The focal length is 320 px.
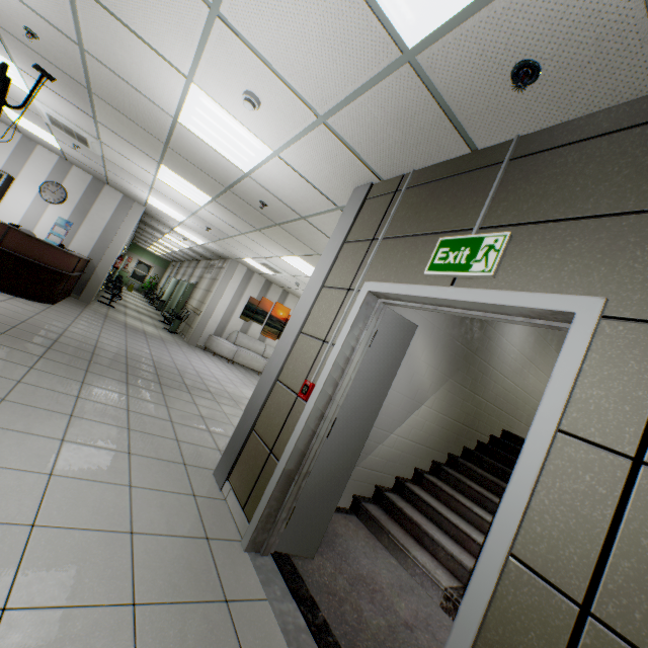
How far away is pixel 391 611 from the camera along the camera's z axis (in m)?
2.42

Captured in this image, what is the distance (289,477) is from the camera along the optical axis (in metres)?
2.40

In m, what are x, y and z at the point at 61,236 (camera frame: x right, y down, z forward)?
(-7.21, -2.40, 8.89)

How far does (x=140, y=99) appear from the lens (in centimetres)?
384

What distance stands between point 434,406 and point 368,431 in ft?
7.01

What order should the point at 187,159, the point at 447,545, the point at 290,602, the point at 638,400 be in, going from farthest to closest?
the point at 187,159, the point at 447,545, the point at 290,602, the point at 638,400

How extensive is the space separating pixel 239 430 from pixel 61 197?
31.2ft

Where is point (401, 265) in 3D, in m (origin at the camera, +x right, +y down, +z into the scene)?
(0.58, -0.43, 2.41)

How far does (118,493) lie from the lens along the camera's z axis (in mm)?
2275

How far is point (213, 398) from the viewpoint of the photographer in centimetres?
583

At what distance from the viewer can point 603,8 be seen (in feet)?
4.47

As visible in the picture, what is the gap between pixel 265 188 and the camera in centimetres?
463

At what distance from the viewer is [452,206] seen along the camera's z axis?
2.28 m

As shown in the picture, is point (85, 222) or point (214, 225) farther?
point (85, 222)

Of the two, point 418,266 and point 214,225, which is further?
point 214,225

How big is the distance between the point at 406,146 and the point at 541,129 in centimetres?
95

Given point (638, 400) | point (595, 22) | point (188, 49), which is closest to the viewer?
point (638, 400)

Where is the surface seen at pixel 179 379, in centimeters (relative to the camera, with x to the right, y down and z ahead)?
(-269, 103, 603)

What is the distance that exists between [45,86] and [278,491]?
6.47 meters

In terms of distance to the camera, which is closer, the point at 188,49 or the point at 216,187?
the point at 188,49

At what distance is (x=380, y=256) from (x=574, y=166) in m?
1.32

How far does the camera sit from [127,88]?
3.74 meters

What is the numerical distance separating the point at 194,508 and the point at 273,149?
3520 millimetres
